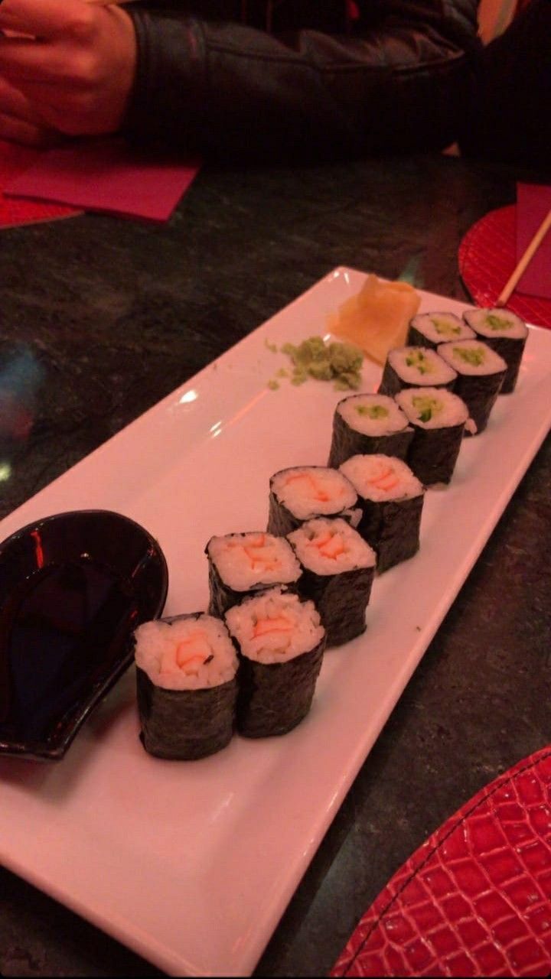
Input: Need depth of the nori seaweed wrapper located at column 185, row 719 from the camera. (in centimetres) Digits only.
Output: 29.8
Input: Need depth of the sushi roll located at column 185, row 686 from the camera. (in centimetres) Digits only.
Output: 29.8
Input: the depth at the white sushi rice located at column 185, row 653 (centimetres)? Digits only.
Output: 30.6
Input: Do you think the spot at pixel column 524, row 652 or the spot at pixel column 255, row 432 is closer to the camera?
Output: spot at pixel column 524, row 652
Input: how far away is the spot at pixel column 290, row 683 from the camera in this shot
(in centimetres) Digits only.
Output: 30.9
